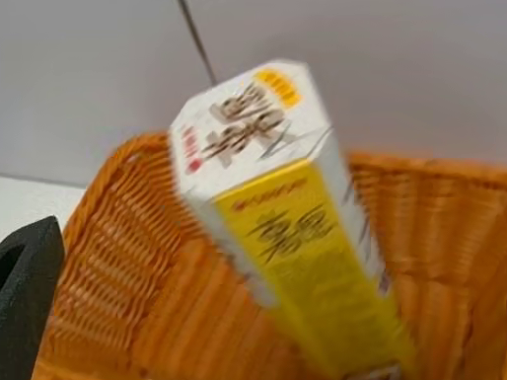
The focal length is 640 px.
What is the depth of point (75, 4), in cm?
38.3
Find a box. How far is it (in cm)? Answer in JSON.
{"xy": [263, 183], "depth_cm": 22.3}
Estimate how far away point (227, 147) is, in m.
0.235
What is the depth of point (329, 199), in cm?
23.4
